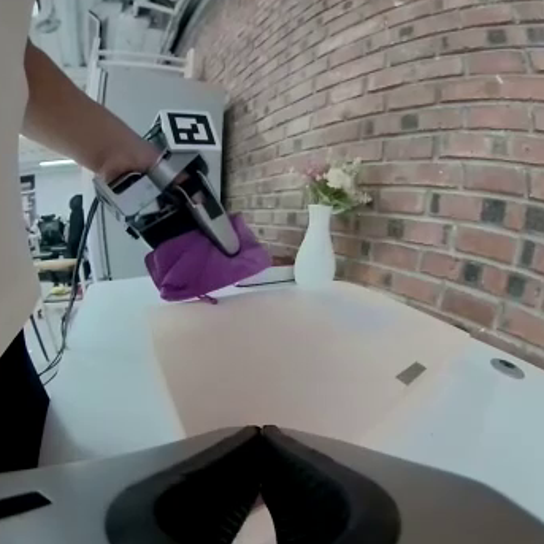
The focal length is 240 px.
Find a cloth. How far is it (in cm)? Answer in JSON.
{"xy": [186, 268], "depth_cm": 29.4}
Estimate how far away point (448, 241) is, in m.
0.40
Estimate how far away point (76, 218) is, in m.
2.09
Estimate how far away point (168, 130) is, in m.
0.23
